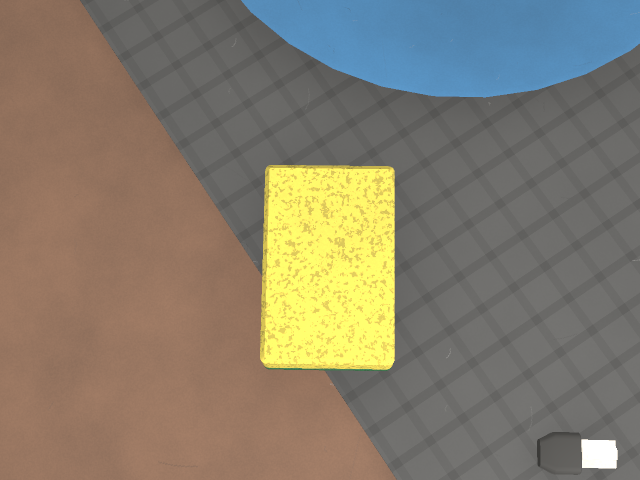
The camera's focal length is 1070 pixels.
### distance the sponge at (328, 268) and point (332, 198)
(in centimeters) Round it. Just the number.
3

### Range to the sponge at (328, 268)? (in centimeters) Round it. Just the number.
46

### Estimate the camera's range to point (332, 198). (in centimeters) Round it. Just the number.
46

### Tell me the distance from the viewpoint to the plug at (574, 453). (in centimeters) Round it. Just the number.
45

